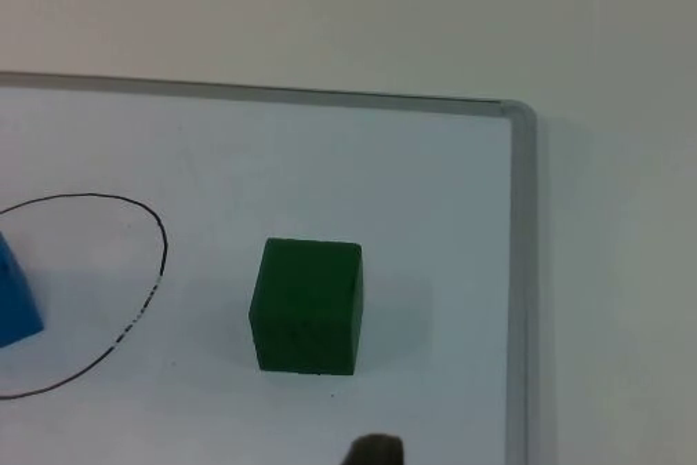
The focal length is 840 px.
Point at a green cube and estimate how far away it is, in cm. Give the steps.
Position in the image: (307, 305)
Endpoints: (302, 373), (310, 240)
Size in pixels = √((310 - 302)² + (373 - 240)²) = 133 px
Real size ≈ 6.9 cm
Depth = focal length × real size / size in pixels = 840 × 6.9 / 133 = 43.6 cm
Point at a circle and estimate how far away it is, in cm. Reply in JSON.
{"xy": [160, 250], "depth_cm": 48.8}
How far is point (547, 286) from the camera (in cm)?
47.9
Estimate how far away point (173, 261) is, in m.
0.482
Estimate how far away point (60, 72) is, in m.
0.595
